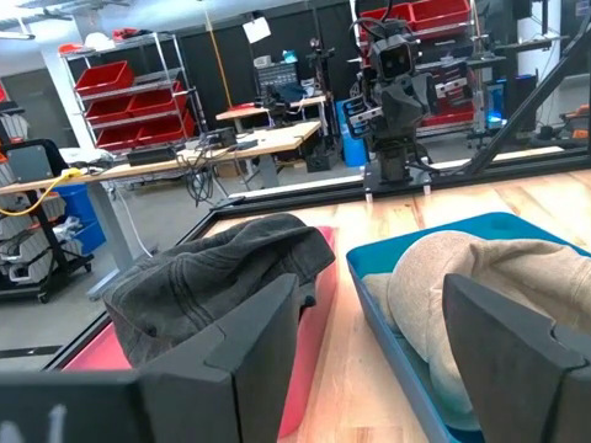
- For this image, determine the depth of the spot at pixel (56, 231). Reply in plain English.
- Seen from the camera, the spot at pixel (56, 231) lies at a depth of 300.0 cm.
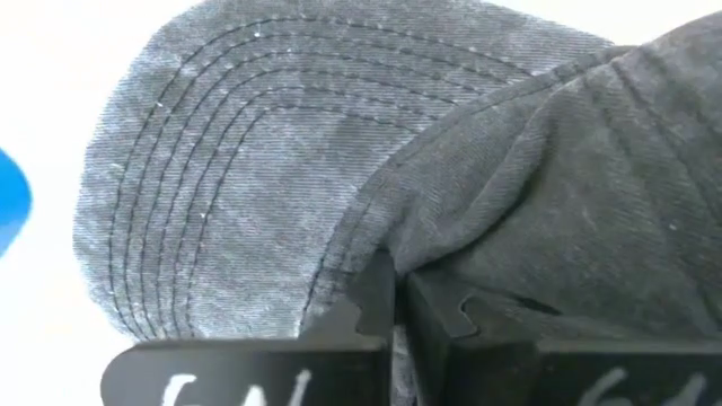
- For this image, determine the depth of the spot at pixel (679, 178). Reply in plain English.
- Seen from the camera, the spot at pixel (679, 178) lies at a depth of 8.0 cm.
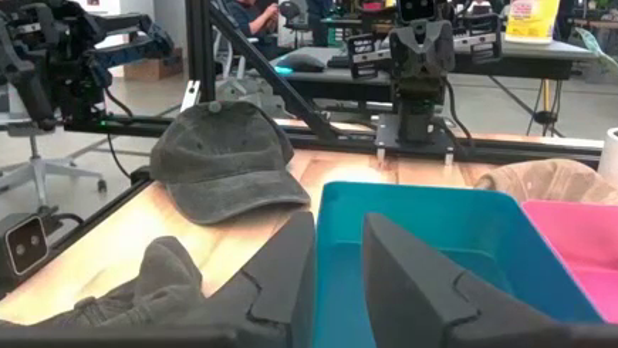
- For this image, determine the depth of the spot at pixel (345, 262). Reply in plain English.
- Seen from the camera, the spot at pixel (345, 262) lies at a depth of 45.2 cm.
